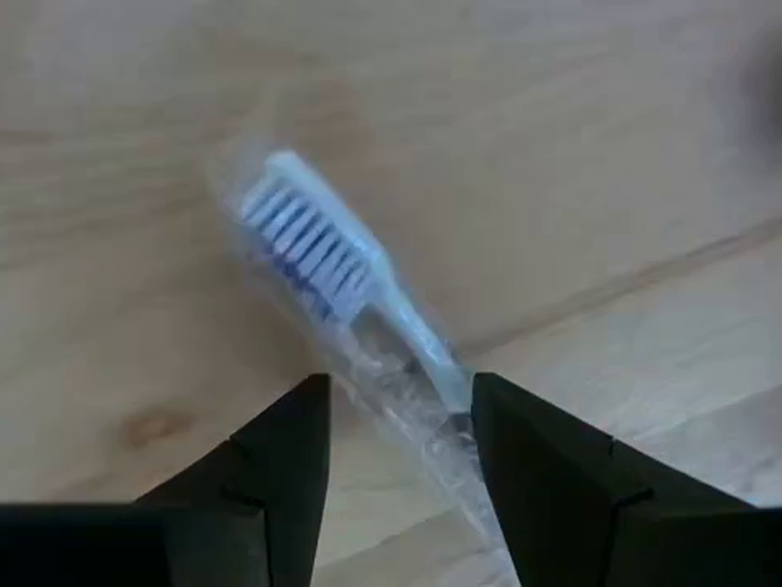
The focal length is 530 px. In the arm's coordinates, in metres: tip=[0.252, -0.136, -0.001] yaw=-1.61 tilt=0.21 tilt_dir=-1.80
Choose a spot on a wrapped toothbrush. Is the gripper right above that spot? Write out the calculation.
Wrapped toothbrush: pixel (346, 326)
Where the gripper would land: (392, 375)
Offset right in the image ≈ -0.011 m
Offset up in the image ≈ 0.014 m
Image right, in the arm's axes = (cos(yaw), sin(yaw)) = (cos(-1.61), sin(-1.61)) = (-0.039, -0.999)
Image up, in the arm's axes = (-sin(yaw), cos(yaw)) = (0.999, -0.039)
Move = offset right * image right + offset up * image up = -0.011 * (-0.039, -0.999) + 0.014 * (0.999, -0.039) = (0.014, 0.010) m
Target = tip + move = (0.252, -0.136) + (0.014, 0.010) = (0.266, -0.126) m
Length of the move = sqrt(0.014^2 + 0.010^2) = 0.017 m
Lined up (within 0.02 m)? 0.017 < 0.02, so yes
